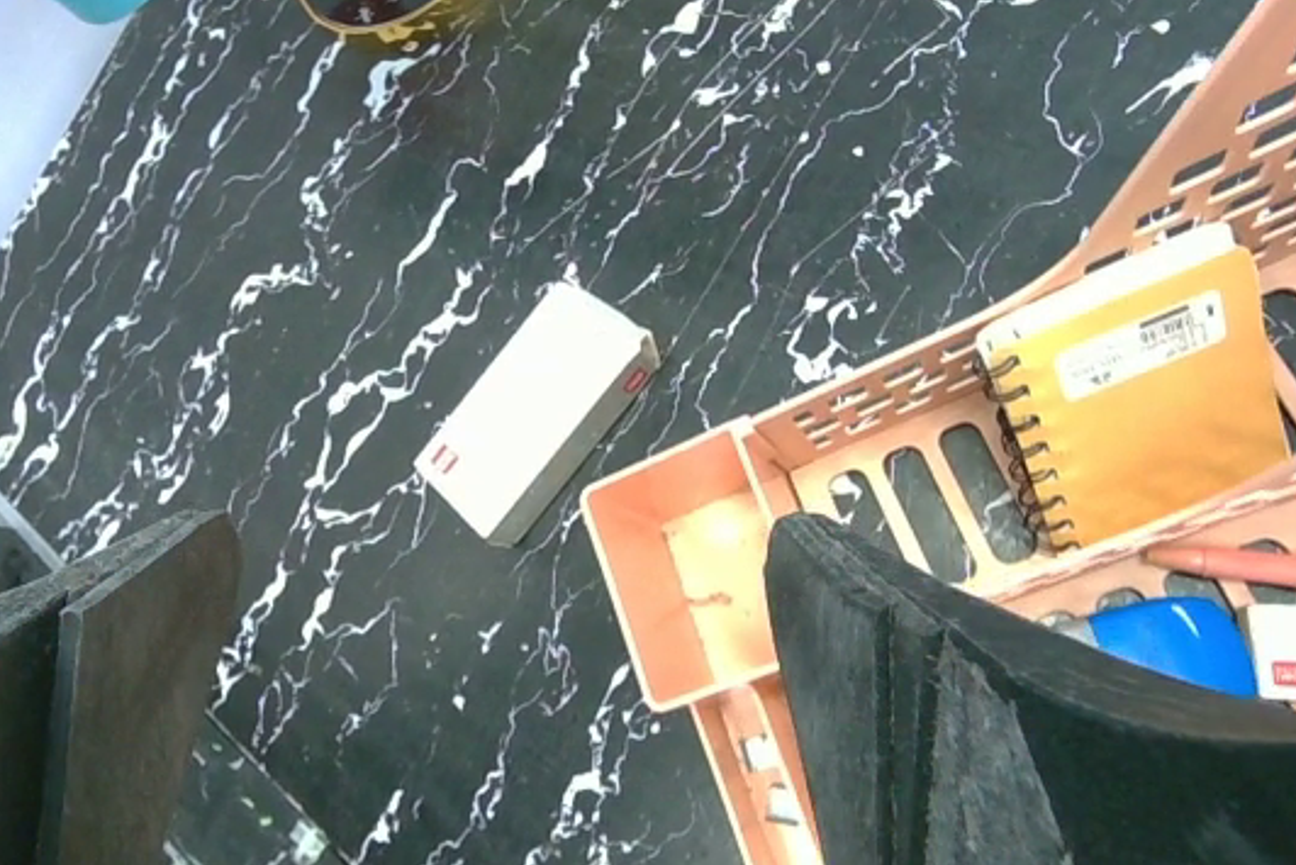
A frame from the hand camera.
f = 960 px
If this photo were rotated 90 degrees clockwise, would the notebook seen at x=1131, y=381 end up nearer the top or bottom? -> bottom
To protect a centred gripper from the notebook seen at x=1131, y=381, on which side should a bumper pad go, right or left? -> right
